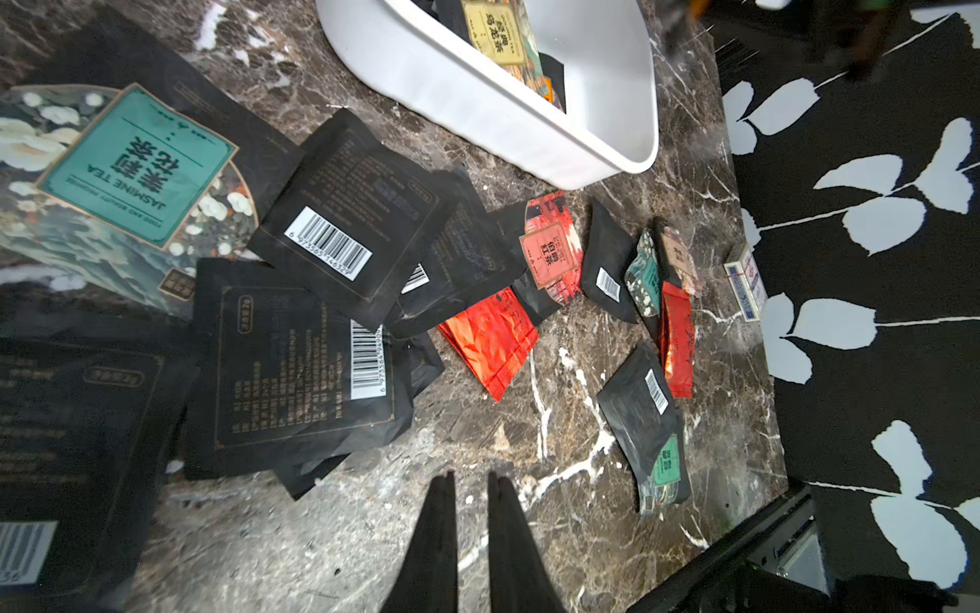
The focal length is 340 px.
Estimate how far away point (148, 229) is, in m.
0.13
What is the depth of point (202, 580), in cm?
12.5
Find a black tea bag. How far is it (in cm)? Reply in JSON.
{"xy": [610, 252], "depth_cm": 30.5}
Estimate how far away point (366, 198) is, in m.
0.17
